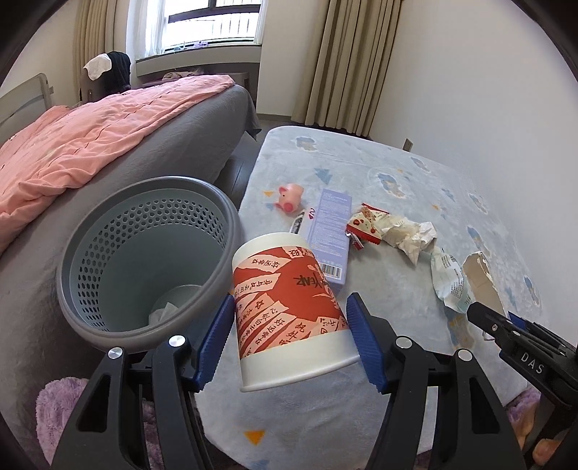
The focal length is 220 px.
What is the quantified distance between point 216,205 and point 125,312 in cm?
26.8

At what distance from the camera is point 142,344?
146mm

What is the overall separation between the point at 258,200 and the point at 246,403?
255 mm

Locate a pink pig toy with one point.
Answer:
(290,195)

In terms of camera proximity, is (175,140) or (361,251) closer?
(361,251)

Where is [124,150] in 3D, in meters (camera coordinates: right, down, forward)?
(-0.333, -0.193, 0.325)

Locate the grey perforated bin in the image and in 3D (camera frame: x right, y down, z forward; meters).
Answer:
(144, 260), at (-0.276, 0.026, 0.356)

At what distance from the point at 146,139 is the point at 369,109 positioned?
1827 mm

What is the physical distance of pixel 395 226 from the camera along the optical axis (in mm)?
267

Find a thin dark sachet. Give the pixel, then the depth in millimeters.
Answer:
(298,223), 274 millimeters

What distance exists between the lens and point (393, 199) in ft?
1.22

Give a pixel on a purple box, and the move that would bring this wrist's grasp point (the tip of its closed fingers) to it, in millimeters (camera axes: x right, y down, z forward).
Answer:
(331,231), offset (45, -51, 111)

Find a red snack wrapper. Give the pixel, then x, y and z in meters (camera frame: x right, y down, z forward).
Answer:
(364,226), at (0.085, -0.023, 0.243)

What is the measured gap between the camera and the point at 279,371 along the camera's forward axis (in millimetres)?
82

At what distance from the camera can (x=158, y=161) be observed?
1.285 feet

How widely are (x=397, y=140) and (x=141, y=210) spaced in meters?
1.55

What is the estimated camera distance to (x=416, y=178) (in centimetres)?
46.1

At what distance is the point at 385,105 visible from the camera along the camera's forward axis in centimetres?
139.2

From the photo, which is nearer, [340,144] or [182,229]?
[182,229]

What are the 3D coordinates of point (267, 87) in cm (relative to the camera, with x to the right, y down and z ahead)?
(-20.5, -141.4, 160.1)

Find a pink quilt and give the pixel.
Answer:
(72, 145)

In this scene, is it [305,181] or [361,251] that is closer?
[361,251]

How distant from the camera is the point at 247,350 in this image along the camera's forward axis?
9.3 centimetres
